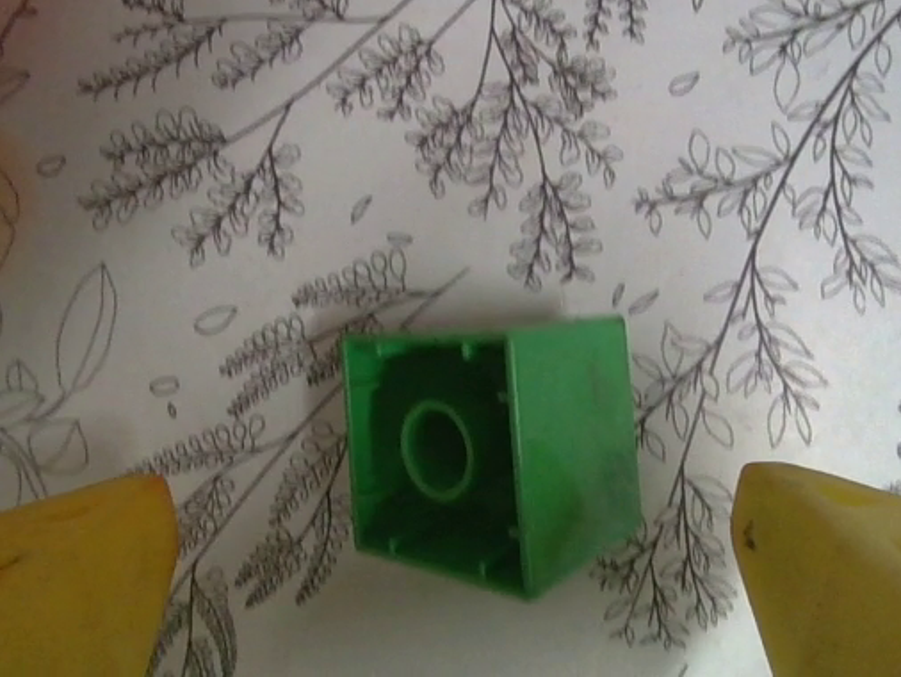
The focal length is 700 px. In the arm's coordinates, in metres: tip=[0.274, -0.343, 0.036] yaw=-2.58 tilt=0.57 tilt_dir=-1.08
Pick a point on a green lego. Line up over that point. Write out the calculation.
Green lego: at (488, 453)
Where the gripper would land: (453, 504)
Error right in the picture ≈ 0.005 m
Error up in the picture ≈ 0.008 m
Picture right, in the arm's axes = (cos(yaw), sin(yaw)) = (cos(-2.58), sin(-2.58)) = (-0.846, -0.533)
Picture up, in the arm's axes = (-sin(yaw), cos(yaw)) = (0.533, -0.846)
Move = error right × picture right + error up × picture up = 0.005 × (-0.846, -0.533) + 0.008 × (0.533, -0.846) = (0.000, -0.009) m
New position = tip + move = (0.274, -0.343) + (0.000, -0.009) = (0.274, -0.352) m
Length of the move = √(0.000² + (-0.009)²) = 0.009 m
Lined up to begin with (within 0.02 m)? 0.009 < 0.02, so yes
